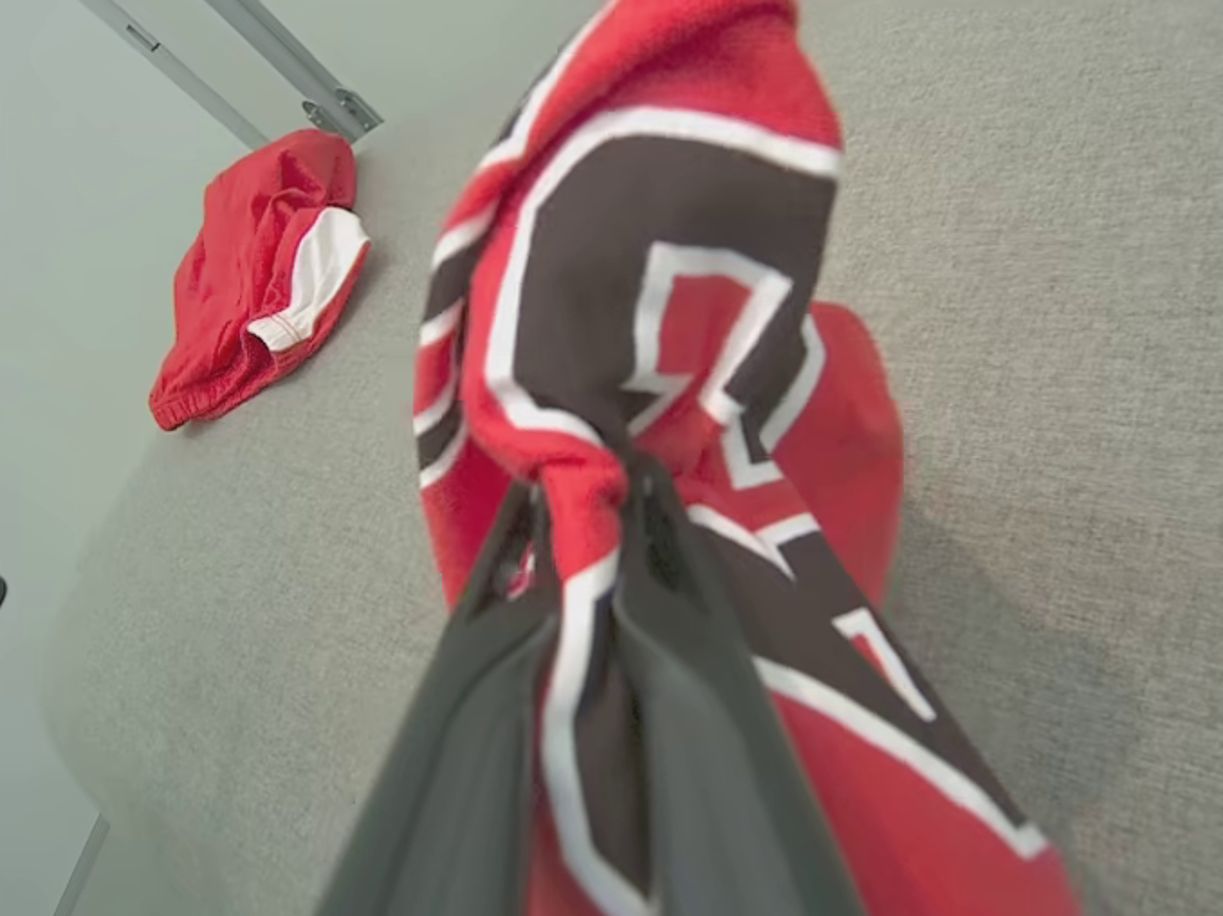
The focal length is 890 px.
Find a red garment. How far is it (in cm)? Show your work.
Position in the image: (264, 282)
Endpoints: (215, 418), (319, 131)
Apparent span = √((319 - 215)² + (418 - 131)²) = 305 px
Actual span ≈ 19.9 cm
Distance from the camera = focal length × actual span / apparent span = 890 × 19.9 / 305 = 58.1 cm
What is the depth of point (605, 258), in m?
0.09
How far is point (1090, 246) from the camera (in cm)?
26.4
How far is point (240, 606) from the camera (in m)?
0.44
